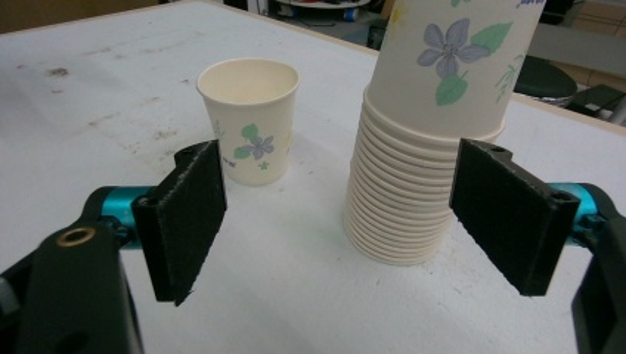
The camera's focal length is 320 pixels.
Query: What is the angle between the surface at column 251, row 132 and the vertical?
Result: 6 deg
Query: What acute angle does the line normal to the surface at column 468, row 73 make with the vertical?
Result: 85 deg
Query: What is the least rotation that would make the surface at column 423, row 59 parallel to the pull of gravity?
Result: 5 deg
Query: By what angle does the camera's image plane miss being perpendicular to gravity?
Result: 48 deg
